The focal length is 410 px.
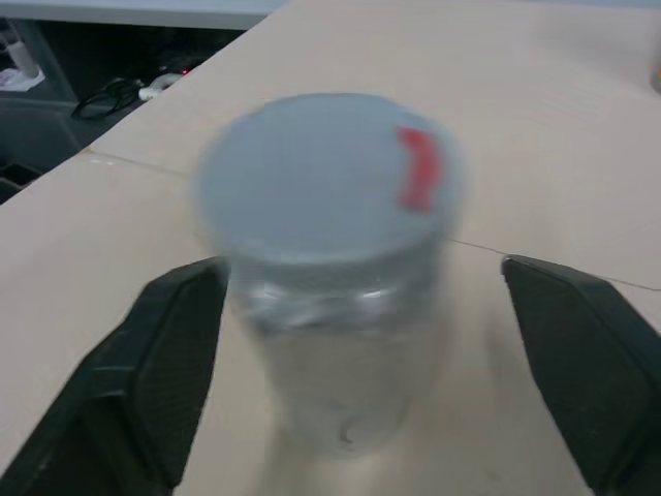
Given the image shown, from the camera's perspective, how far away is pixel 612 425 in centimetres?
6.3

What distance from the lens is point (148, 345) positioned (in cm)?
6.2

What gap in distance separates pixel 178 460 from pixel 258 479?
0.07 metres

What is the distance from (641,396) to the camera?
5.8cm

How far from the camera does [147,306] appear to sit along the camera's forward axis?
69 millimetres

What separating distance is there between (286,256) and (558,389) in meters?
0.06

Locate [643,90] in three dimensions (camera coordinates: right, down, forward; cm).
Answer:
(22.9, -11.6, 29.4)

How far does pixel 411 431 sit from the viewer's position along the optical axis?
137mm

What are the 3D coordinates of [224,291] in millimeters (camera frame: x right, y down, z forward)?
(-22, 9, 85)

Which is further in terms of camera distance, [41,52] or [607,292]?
[41,52]

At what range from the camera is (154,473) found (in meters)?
0.06

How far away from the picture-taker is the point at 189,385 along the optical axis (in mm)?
72

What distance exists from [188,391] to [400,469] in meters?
0.09

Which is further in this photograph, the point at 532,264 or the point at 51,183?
the point at 51,183

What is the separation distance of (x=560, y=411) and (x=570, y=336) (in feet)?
0.05

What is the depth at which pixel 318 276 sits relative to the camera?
77 millimetres

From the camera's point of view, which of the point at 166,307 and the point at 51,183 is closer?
the point at 166,307

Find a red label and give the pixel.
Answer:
(419, 169)
